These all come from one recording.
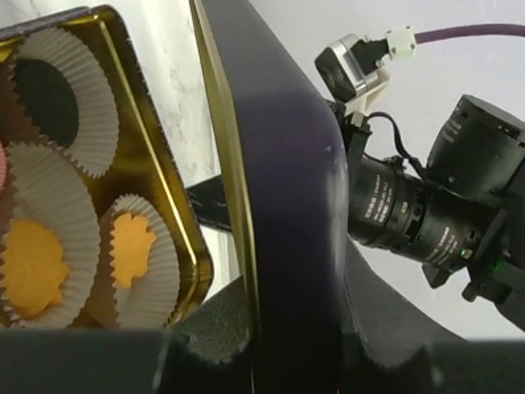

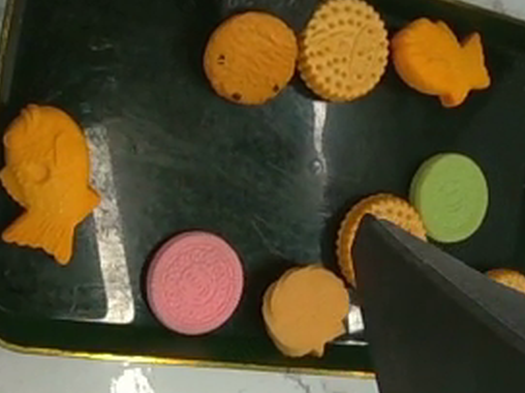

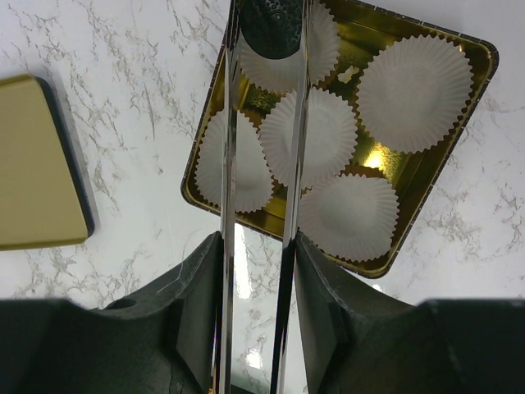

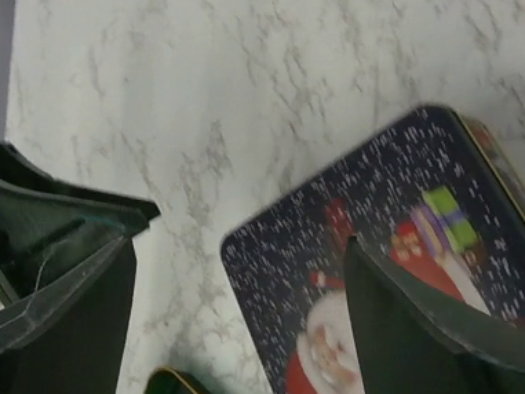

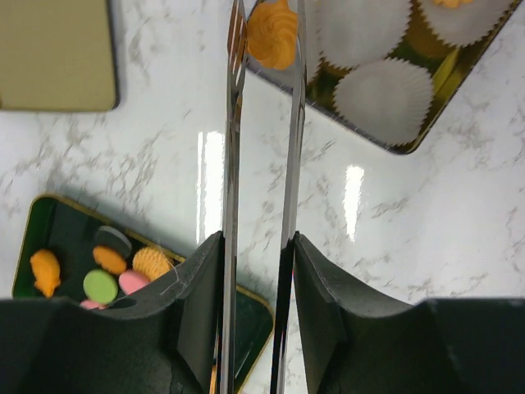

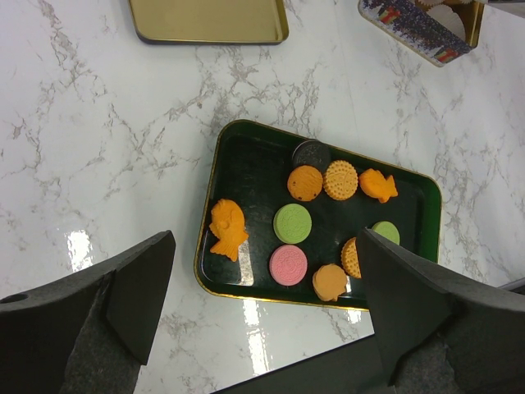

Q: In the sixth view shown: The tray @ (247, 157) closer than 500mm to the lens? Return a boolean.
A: True
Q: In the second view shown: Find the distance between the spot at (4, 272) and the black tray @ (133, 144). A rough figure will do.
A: 75mm
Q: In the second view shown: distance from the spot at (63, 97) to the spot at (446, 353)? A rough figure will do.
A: 228mm
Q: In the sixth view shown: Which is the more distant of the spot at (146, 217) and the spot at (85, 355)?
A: The spot at (146, 217)
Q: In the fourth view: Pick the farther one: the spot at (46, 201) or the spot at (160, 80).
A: The spot at (160, 80)
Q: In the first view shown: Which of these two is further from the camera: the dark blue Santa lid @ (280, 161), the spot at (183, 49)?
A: The spot at (183, 49)
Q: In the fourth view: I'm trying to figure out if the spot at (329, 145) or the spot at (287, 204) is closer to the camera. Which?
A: The spot at (287, 204)
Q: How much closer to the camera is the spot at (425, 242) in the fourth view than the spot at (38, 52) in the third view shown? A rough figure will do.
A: 46mm
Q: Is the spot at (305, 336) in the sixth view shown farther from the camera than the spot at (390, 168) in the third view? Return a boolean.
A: True
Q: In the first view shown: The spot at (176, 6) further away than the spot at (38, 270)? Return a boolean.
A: True
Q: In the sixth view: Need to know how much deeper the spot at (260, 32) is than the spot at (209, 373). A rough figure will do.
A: 55mm
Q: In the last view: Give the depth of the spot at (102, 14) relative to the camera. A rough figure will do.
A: 317mm
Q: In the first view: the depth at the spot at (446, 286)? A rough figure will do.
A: 736mm
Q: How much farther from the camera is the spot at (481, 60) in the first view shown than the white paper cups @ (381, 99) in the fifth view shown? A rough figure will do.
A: 369mm
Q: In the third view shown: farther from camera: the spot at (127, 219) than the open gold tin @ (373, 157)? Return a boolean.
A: True
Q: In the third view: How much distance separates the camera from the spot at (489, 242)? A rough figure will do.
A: 263mm
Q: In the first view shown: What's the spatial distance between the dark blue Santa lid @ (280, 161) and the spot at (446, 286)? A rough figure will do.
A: 730mm
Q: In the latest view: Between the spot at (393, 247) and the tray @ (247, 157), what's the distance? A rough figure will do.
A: 259mm
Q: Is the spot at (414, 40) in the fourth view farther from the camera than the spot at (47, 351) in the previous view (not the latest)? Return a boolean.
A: True
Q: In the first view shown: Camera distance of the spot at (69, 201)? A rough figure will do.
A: 250mm
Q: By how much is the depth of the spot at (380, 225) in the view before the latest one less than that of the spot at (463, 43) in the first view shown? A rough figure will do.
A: 312mm
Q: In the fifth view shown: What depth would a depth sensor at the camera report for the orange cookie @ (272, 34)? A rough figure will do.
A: 197mm
